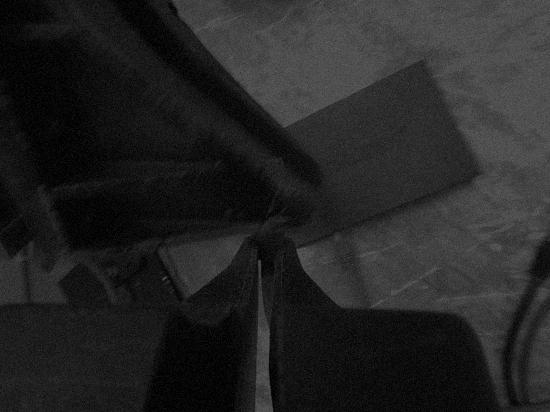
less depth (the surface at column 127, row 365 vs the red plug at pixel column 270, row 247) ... surface at column 127, row 365
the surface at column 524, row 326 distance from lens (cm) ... 24.8
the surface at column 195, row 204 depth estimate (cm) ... 9.6
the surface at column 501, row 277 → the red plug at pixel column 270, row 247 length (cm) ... 21.7
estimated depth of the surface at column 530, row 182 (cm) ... 25.4
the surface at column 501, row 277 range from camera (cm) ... 25.5
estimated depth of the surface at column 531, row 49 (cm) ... 25.9
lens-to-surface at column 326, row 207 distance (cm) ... 27.5
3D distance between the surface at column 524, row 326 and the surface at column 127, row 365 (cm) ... 30.1
